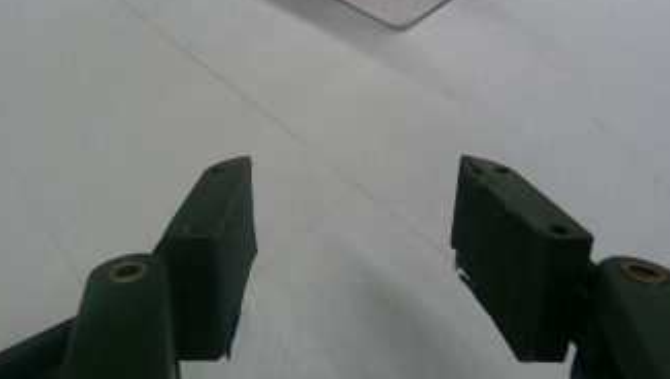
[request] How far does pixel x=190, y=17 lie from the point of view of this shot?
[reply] Its depth is about 23.0 cm.
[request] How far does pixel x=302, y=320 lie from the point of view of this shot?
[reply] Its depth is about 13.8 cm.
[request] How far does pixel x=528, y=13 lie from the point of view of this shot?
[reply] Its depth is about 21.8 cm.
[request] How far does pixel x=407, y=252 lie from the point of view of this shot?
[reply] Its depth is about 14.9 cm.
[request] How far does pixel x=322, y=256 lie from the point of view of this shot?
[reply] Its depth is about 14.9 cm.
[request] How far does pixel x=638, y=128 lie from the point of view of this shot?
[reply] Its depth is about 17.5 cm.
